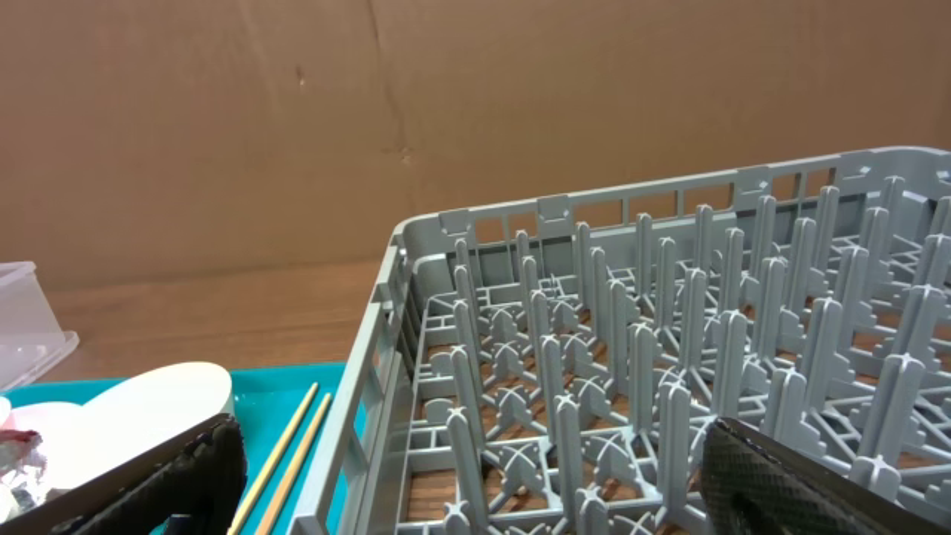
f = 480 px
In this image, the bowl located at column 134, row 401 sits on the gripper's left.
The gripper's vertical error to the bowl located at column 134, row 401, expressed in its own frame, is 0.170 m down.
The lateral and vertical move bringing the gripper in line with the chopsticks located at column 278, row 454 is 0.139 m to the left and 0.195 m down.
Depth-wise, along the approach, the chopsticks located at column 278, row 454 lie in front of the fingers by 0.184 m.
